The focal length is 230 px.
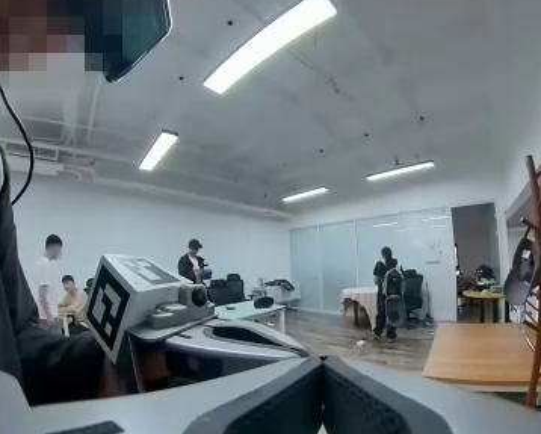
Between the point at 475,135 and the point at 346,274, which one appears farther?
the point at 346,274

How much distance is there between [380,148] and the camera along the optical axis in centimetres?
431.4

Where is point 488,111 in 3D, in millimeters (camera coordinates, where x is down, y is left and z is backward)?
(-1909, -3382, -2587)

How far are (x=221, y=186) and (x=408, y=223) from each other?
4152 millimetres

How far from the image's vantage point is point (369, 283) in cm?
465.9

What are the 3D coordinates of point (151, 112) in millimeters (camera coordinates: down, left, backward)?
(-1601, 1850, -3423)

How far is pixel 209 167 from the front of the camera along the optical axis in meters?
5.130

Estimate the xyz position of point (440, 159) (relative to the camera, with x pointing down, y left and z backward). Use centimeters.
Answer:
(-129.9, -337.6, -387.6)

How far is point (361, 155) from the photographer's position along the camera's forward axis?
4.643 m

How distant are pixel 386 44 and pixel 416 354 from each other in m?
3.924

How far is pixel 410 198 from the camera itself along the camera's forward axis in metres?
4.289

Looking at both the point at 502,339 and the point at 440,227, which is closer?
the point at 502,339

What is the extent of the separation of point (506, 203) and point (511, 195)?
623mm

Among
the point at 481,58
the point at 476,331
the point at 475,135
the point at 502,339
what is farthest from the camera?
the point at 475,135

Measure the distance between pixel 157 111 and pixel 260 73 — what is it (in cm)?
168.6

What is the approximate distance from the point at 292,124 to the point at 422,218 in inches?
123.68

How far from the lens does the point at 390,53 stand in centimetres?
224.1

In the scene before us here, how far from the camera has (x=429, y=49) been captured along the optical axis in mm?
2007

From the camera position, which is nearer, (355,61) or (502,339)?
(502,339)

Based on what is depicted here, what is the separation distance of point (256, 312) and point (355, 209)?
3552 millimetres

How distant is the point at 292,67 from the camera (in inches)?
105.41

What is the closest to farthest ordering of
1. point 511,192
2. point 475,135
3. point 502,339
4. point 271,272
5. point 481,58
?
point 502,339, point 481,58, point 511,192, point 475,135, point 271,272

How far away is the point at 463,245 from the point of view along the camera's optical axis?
4.006 metres
